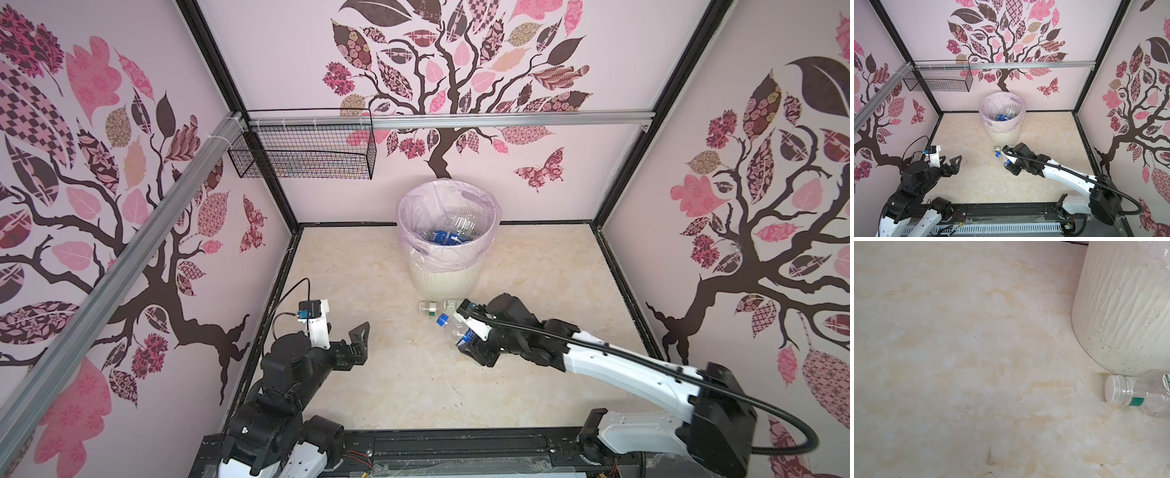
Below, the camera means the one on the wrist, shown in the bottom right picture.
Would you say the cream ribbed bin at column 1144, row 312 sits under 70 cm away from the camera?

Yes

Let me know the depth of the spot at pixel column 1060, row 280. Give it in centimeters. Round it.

About 55 cm

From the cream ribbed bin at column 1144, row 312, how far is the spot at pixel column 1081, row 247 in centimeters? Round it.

About 36 cm

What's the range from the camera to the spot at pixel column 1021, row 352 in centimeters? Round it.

About 44 cm

